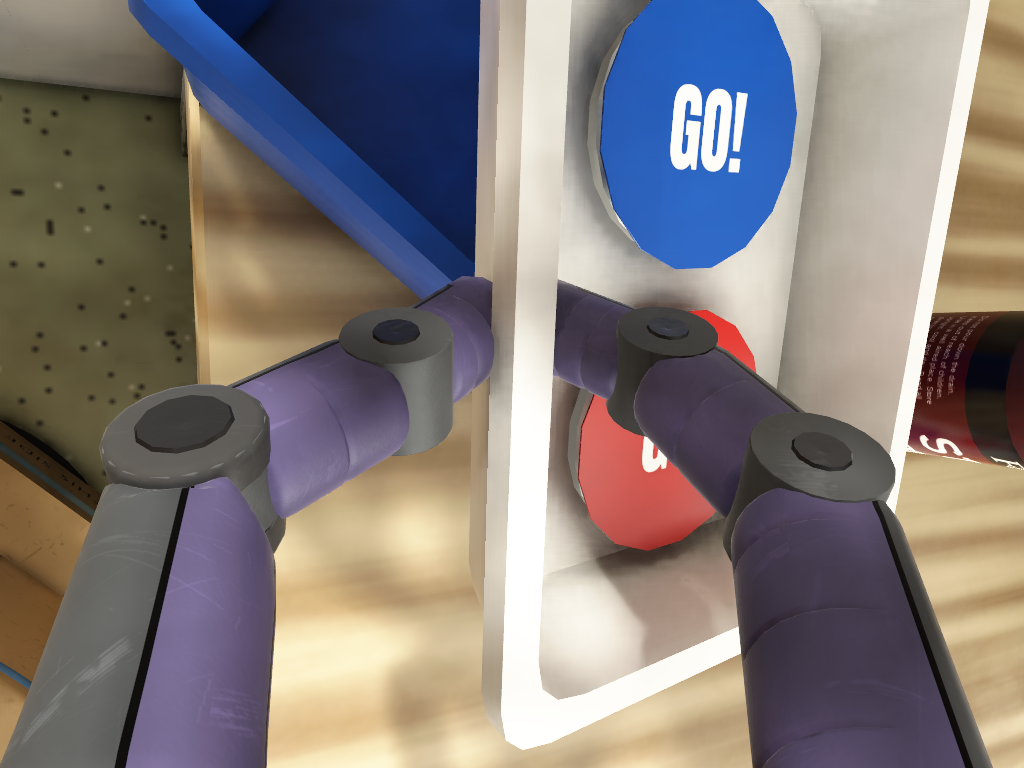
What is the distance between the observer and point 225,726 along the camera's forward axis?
61 millimetres

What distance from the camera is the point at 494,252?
119mm

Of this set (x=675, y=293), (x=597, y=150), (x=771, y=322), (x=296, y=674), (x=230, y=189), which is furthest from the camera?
(x=296, y=674)

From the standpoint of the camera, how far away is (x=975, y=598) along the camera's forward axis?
45.9cm

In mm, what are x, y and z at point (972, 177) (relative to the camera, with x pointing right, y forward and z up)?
(271, 431, 121)

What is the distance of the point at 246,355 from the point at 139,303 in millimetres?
963

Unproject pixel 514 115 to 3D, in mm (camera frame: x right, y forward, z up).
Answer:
(0, 110, 40)

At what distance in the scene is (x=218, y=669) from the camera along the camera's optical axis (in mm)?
65

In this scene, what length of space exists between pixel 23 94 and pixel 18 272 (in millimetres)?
247

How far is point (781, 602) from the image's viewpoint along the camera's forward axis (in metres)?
0.075

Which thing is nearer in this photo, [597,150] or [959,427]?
[597,150]

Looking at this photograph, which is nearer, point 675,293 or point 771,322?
point 675,293

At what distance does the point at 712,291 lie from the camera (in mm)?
186

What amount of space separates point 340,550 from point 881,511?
0.233 m

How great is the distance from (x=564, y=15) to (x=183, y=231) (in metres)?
1.148

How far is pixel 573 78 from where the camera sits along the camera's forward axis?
0.486 ft

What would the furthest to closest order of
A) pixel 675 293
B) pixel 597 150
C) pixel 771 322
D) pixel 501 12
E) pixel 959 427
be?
pixel 959 427 > pixel 771 322 > pixel 675 293 > pixel 597 150 > pixel 501 12

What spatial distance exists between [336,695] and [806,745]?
26.1cm

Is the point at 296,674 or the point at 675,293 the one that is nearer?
the point at 675,293

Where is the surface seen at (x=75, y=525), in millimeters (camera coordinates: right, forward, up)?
(-542, 911, -176)

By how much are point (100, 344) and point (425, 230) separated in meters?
1.062

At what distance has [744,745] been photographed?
38.2 cm

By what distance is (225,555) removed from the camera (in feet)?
0.245
